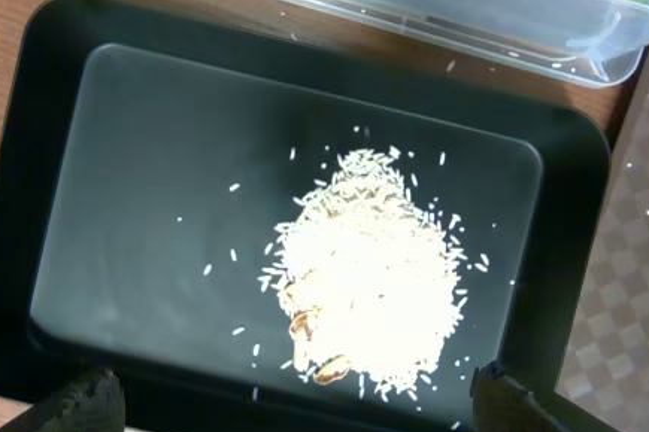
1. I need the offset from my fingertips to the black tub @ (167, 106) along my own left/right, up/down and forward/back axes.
6.5 cm left; 1.4 cm up; 18.2 cm forward.
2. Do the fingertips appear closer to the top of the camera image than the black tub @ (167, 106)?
No.
